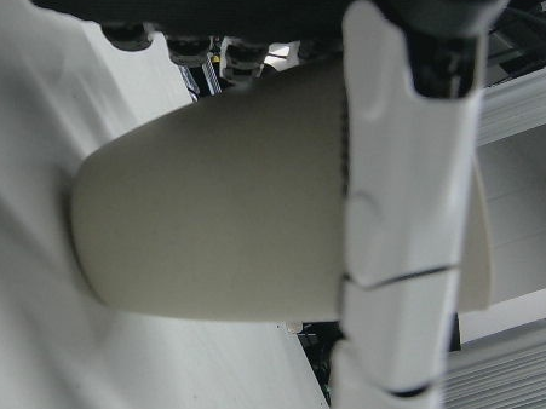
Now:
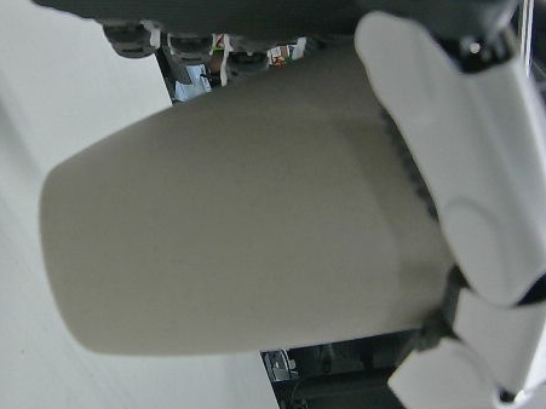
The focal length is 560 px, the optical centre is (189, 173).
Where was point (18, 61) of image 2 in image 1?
[93, 50]
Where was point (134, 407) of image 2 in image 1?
out of view
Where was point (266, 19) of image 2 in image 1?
on the gripper
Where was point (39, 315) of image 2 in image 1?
[189, 347]
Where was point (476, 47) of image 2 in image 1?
moved
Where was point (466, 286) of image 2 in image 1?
on the gripper
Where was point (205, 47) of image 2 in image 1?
on the gripper
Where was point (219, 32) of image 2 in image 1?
on the gripper
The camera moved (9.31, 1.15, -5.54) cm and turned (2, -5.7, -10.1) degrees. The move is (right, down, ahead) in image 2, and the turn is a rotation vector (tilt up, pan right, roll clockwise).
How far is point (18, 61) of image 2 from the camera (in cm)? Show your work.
Same point in image 1: (93, 50)
Lens distortion: small
With the camera's turn undone = (93, 50) rotated by (-2, 5.7, 10.1) degrees = (171, 62)
Shift in x = 171 - 18 = 153 px
Pixels from centre = 171 - 189 = -18 px
Depth = (focal length · move right - pixels from centre · move ahead) / shift = (560 · 9.31 - (-18) · (-5.54)) / 153 = (5213.6 - 99.72) / 153 = 5113.88 / 153 = 33.4 cm
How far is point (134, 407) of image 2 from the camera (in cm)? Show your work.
Same point in image 1: out of view, so can't triangulate
Depth ≈ 40.8 cm
